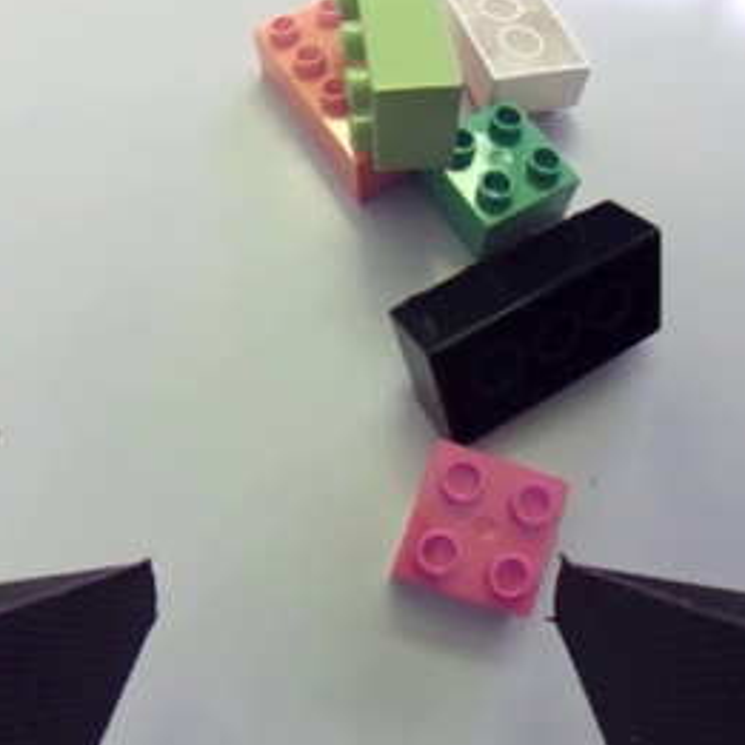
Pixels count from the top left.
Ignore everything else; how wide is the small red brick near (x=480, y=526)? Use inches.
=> Approximately 1.2 inches.
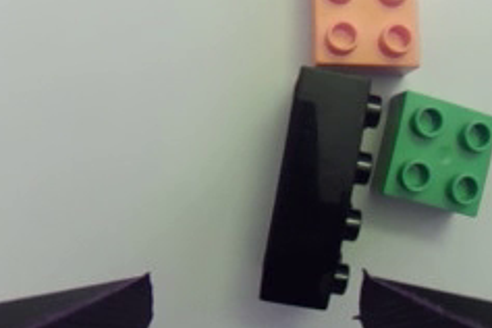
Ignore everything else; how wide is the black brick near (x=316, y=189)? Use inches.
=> Approximately 0.8 inches.
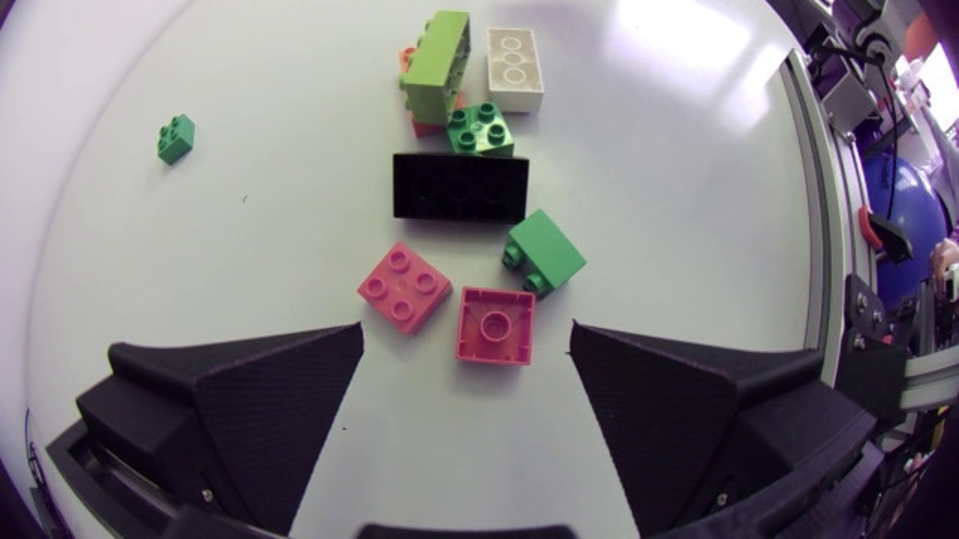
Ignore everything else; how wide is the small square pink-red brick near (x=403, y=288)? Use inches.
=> Approximately 1.3 inches.
